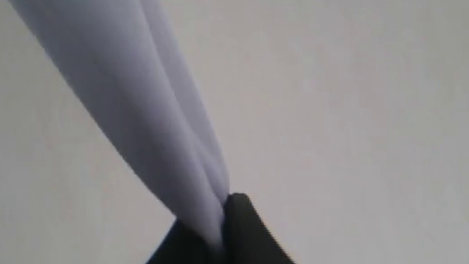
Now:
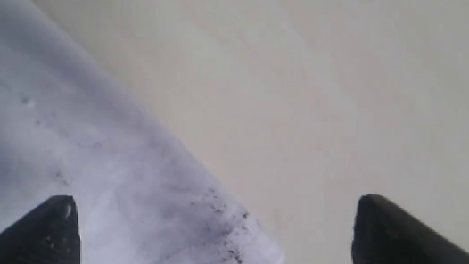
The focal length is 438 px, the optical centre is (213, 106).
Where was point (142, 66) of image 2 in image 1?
out of view
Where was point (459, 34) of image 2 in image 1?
out of view
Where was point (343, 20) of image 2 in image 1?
[420, 2]
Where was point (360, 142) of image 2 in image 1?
[403, 59]
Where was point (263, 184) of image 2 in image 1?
[353, 52]
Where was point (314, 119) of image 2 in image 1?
[386, 38]
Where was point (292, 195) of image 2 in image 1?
[362, 63]
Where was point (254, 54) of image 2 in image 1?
out of view
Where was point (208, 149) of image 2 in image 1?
[337, 27]
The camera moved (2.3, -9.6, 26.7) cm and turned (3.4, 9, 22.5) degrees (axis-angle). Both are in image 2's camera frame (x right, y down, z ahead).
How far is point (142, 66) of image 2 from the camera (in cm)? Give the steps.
Match in image 1: out of view, so can't triangulate
Depth ≈ 17.6 cm
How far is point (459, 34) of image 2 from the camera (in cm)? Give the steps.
Match in image 1: out of view, so can't triangulate
Depth ≈ 27.4 cm
